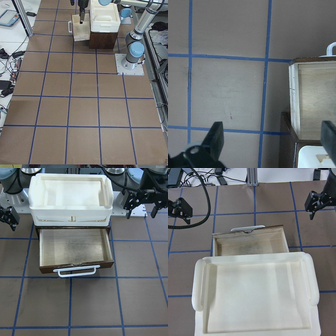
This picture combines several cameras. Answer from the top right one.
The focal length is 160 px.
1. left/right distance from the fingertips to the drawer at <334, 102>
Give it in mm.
163 mm to the right.
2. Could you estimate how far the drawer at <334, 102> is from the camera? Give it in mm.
396 mm.
